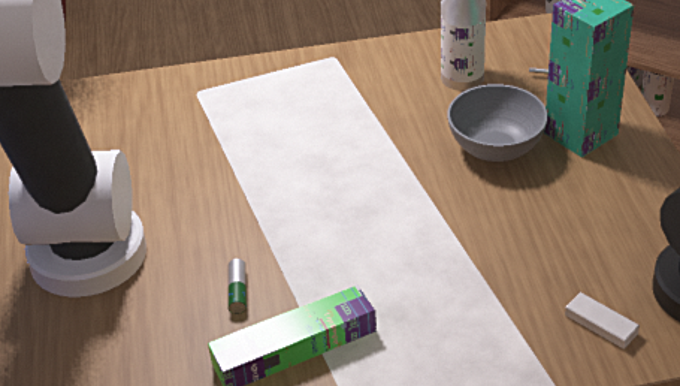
(1) Does the gap between the lens and the box located at x=588, y=69 exceed 60 cm?
Solution: Yes.
(2) Distance from camera to the battery located at x=236, y=286: does it exceed 92 cm?
Solution: Yes.
(3) Need depth of the bottle located at x=462, y=32 from the camera. I need it in centimetres. Leave out the unit.
Solution: 157
(4) Would you say point x=456, y=112 sits under 72 cm away from the camera?
Solution: No.
(5) Tell me how far it is between the bottle located at x=462, y=32 and the box located at x=588, y=69. I need it in centimetres. Leave out the unit.
Solution: 22
(6) Please identify which of point x=70, y=282 and point x=59, y=14 is nearest the camera.
Solution: point x=59, y=14
